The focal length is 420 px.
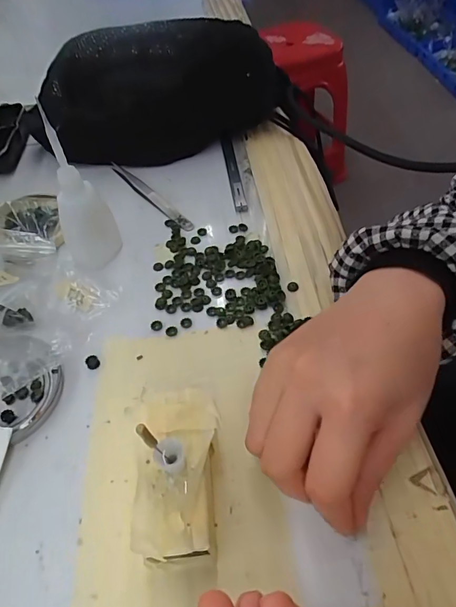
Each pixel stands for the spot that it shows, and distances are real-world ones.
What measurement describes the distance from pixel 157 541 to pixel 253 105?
403 mm

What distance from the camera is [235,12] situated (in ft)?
2.577

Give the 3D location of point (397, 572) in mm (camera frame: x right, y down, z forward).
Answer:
(82, 130, 203)

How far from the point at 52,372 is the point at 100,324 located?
0.044 m

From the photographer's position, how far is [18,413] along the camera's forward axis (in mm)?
268

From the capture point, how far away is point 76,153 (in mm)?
417

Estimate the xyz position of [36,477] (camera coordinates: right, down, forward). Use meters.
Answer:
(-0.110, 0.100, 0.240)

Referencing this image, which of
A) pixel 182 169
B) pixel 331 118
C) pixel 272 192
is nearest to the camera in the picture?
pixel 272 192

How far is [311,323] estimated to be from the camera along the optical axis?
23.0 cm

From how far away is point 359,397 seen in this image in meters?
0.176

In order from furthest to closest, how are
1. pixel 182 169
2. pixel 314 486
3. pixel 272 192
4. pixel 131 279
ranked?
1. pixel 182 169
2. pixel 272 192
3. pixel 131 279
4. pixel 314 486

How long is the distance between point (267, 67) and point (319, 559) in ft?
1.338

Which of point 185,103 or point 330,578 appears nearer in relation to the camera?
point 330,578

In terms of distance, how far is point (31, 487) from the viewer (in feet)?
0.776

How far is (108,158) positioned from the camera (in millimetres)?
424

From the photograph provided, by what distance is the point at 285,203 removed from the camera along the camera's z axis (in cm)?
37.4

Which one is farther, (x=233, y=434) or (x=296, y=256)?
(x=296, y=256)

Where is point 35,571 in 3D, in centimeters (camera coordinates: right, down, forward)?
(-9.7, 13.6, 21.2)

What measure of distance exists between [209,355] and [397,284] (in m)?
0.128

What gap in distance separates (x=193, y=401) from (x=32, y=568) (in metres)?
0.115

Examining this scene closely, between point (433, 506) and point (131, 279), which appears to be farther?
point (131, 279)

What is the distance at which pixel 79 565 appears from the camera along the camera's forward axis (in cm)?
21.2

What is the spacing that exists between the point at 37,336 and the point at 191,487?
0.540 feet
